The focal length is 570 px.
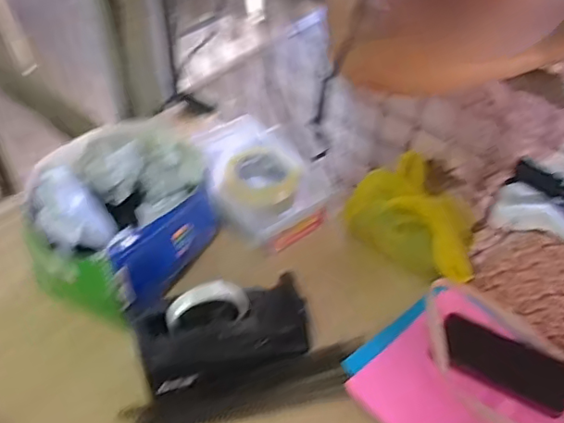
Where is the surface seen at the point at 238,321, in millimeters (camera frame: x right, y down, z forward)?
(-53, 134, 691)

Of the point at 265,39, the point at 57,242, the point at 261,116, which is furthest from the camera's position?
the point at 261,116

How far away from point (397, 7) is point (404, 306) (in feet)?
2.135

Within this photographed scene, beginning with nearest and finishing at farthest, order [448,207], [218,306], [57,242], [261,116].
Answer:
[218,306]
[57,242]
[448,207]
[261,116]

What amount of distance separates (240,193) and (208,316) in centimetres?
25.2

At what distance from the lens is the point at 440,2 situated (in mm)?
1079

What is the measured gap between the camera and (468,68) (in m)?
1.106

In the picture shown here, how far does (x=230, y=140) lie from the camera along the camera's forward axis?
978 mm

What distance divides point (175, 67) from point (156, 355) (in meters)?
0.668

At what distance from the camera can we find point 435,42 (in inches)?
44.56

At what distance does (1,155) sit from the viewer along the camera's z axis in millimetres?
2270

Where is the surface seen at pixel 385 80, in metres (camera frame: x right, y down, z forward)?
(0.224, -0.281, 1.249)

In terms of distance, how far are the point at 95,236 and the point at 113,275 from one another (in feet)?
0.305

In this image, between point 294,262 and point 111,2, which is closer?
point 294,262

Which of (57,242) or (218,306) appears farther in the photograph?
(57,242)

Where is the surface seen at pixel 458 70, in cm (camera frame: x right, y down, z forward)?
(34.5, -27.3, 112.4)

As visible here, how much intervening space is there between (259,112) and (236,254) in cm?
32.2

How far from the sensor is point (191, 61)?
3.646 ft

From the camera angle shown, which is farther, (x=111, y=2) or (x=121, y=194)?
(x=111, y=2)

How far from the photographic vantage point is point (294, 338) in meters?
0.703

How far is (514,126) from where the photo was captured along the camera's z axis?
805 mm

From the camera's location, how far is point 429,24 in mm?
1119

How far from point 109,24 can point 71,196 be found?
17.09 inches
